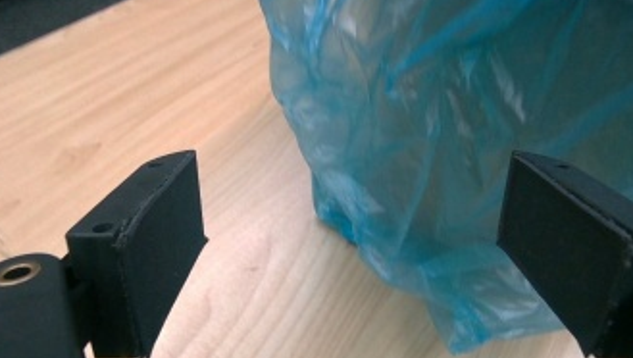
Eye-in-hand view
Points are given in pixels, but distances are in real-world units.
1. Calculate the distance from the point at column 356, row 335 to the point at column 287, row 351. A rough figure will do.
My estimate is 0.04 meters.
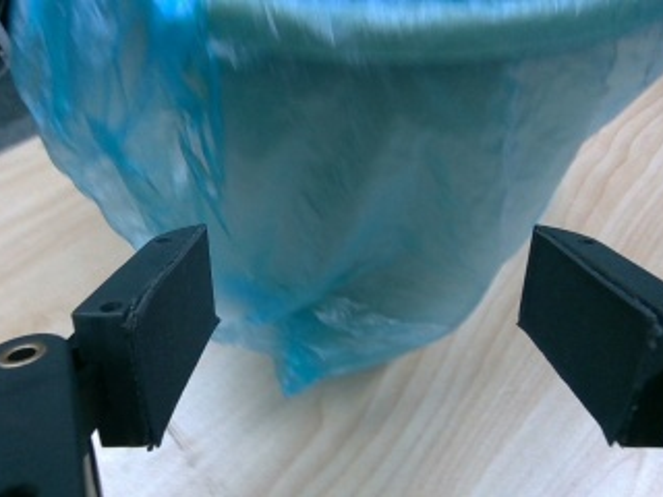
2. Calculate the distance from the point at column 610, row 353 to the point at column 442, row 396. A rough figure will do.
My estimate is 0.18 meters.
